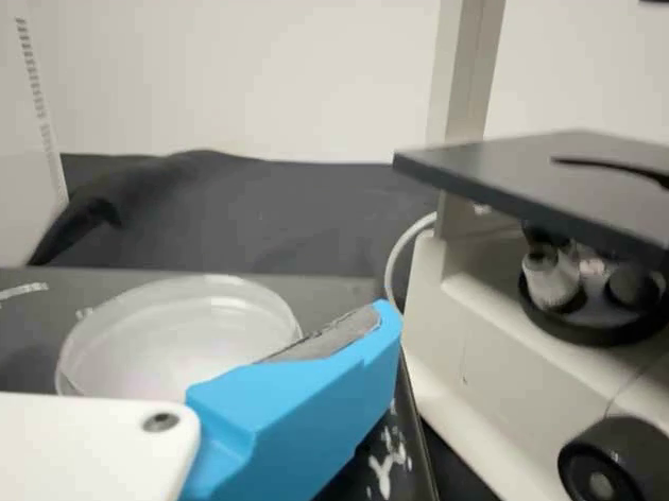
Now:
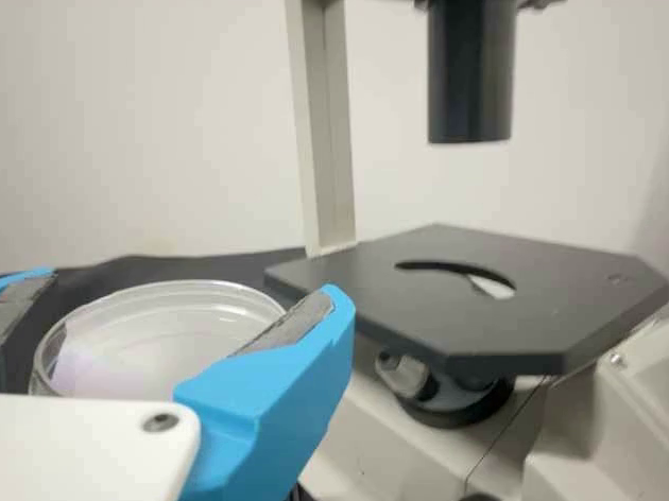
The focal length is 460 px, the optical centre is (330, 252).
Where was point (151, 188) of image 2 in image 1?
[230, 82]
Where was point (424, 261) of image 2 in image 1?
[582, 162]
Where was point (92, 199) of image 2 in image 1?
[171, 87]
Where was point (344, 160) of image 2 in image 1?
[492, 37]
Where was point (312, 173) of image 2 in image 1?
[454, 48]
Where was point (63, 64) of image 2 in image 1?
out of view
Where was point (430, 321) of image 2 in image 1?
[627, 213]
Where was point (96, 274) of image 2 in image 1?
[174, 162]
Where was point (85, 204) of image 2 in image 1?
[164, 92]
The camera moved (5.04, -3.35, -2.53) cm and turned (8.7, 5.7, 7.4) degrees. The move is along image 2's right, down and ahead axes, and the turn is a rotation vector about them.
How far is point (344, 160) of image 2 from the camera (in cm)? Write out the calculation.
Same point in image 1: (492, 37)
Lens distortion: small
Without the rotation = (492, 37) rotated by (-8.7, -5.7, -7.4) degrees = (412, 107)
Parallax in x = 412 − 344 = 68 px
Pixels from centre = 412 − 330 = 82 px
Depth = (focal length × move right − pixels from centre × move ahead) ÷ parallax = (460 × 5.04 − 82 × (-2.53)) ÷ 68 = (2318.4 − (-207.46)) ÷ 68 = 2525.86 ÷ 68 = 37.1 cm
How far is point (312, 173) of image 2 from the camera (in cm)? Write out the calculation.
Same point in image 1: (454, 48)
Lens distortion: small
Without the rotation = (454, 48) rotated by (-8.7, -5.7, -7.4) degrees = (380, 119)
Parallax in x = 380 − 312 = 68 px
Pixels from centre = 380 − 330 = 50 px
Depth = (focal length × move right − pixels from centre × move ahead) ÷ parallax = (460 × 5.04 − 50 × (-2.53)) ÷ 68 = (2318.4 − (-126.5)) ÷ 68 = 2444.9 ÷ 68 = 36.0 cm
